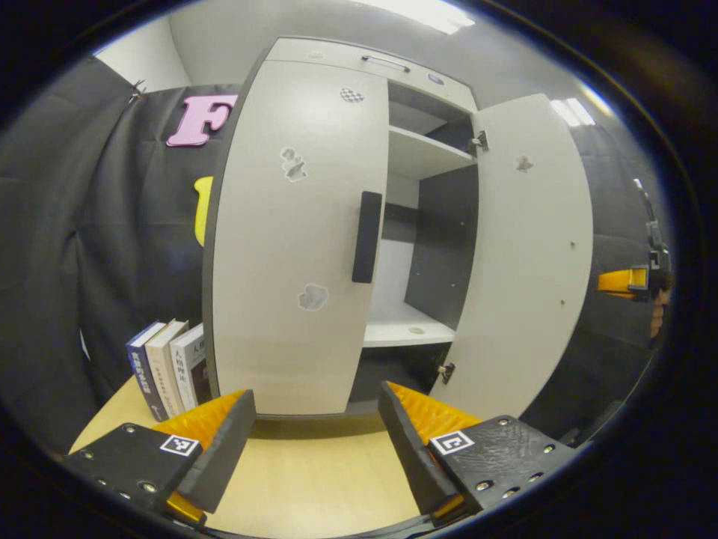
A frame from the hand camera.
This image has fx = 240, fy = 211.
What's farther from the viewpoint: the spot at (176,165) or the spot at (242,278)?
The spot at (176,165)
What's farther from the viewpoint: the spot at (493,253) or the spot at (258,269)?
The spot at (493,253)
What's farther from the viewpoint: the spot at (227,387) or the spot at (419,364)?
The spot at (419,364)
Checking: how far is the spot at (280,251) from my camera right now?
33.6 cm
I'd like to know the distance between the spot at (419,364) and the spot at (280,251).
52.2 cm
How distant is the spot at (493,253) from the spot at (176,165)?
101.2 cm
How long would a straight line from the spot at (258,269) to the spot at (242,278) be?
2.8 cm
